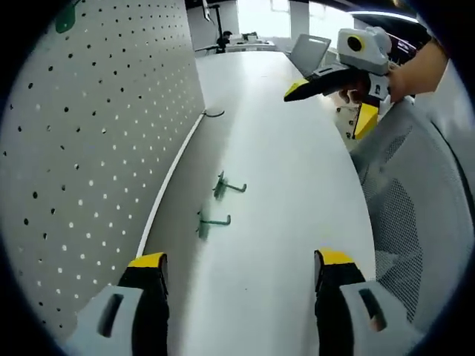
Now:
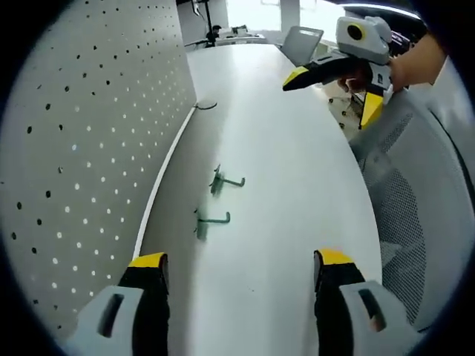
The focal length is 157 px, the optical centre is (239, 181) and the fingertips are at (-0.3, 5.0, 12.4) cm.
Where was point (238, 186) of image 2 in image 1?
[240, 191]
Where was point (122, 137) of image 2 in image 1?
[133, 141]
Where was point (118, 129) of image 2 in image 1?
[130, 133]
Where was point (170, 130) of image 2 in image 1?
[178, 136]
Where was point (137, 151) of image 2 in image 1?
[147, 155]
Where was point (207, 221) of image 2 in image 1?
[209, 222]
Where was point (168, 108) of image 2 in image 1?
[176, 115]
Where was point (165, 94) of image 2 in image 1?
[175, 102]
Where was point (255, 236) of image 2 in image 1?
[254, 239]
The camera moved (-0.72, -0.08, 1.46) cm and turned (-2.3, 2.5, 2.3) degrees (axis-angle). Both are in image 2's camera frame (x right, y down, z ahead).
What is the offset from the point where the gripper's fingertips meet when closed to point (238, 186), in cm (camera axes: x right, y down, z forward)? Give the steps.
Same point in image 1: (240, 191)
Lens distortion: small
Without the rotation = (240, 191) rotated by (2.3, -2.5, -2.3) degrees = (233, 185)
Shift in x = 233 − 238 = -5 px, too small to triangulate
Estimated depth ≈ 22.6 cm
Right of the camera = (x − centre x) × depth ÷ focal length = (238 − 239) × 22.6 ÷ 157 = -0.1 cm
Down from the camera = (y − centre y) × depth ÷ focal length = (186 − 181) × 22.6 ÷ 157 = 0.7 cm
From the fingertips = (right, down, depth) − fingertips = (-0.1, 0.7, 22.6) − (-0.3, 5.0, 12.4) = (0.2, -4.3, 10.2) cm
Is that point where the fingertips would close? no
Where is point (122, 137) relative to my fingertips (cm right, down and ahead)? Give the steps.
Same point in image 1: (133, 141)
Lens distortion: too large to triangulate
Estimated depth ≈ 14.7 cm
Right of the camera ≈ -14.3 cm
Down from the camera ≈ -5.3 cm
From the fingertips = (right, down, depth) − fingertips = (-14.3, -5.3, 14.7) − (-0.3, 5.0, 12.4) = (-14.0, -10.3, 2.3) cm
Is that point where the fingertips would close? no
